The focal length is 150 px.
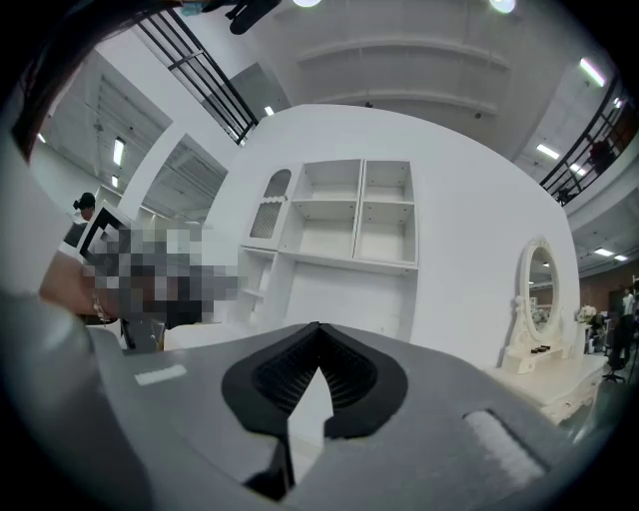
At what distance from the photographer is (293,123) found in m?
1.552

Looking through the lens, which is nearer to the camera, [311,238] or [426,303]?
[426,303]

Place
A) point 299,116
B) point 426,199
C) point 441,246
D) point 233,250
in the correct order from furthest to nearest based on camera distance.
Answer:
point 299,116
point 233,250
point 426,199
point 441,246

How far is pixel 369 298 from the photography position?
2.576 feet

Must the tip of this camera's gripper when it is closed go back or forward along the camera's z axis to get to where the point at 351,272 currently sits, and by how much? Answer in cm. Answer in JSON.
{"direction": "forward", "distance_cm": 75.1}

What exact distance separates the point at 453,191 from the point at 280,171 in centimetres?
118.3

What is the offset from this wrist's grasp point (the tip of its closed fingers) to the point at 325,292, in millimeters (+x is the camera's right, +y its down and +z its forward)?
(43, 194, 761)

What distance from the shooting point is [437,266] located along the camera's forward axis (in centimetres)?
70.0

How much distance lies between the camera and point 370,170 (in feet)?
2.706

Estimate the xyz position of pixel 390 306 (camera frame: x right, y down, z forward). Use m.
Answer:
(0.381, 0.300, 0.739)

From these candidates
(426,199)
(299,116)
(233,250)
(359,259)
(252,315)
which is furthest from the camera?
(299,116)

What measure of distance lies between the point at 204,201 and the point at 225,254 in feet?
9.137

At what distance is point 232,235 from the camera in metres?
1.267

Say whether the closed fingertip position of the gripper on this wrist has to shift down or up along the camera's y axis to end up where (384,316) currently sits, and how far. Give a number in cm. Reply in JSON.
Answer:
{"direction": "down", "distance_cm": 30.0}

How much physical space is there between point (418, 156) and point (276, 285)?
1.347 meters

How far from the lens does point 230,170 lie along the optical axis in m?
1.688

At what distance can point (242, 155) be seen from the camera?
1.715 meters

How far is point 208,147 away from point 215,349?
226.4 cm

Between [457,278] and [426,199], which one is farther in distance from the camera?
[426,199]

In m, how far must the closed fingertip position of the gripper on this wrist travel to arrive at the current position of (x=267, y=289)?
0.678

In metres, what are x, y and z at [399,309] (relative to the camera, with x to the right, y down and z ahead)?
(0.427, 0.314, 0.720)

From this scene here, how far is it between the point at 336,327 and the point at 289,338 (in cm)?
3.4

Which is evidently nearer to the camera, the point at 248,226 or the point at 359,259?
the point at 359,259

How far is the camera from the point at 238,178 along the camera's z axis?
1.539 meters

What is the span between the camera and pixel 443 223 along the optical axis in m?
0.744

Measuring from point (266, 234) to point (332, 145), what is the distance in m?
1.023

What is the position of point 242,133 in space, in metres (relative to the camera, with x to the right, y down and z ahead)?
(-1.244, -1.888, 1.885)
